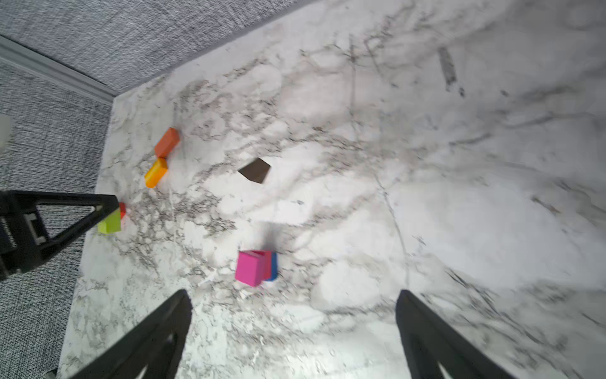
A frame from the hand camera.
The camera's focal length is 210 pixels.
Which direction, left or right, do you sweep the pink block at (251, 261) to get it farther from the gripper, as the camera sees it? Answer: left
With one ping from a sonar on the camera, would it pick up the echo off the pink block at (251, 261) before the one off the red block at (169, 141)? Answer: yes
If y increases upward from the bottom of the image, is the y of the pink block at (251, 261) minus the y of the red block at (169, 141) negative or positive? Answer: negative
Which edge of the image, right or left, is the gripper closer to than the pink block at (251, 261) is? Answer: right
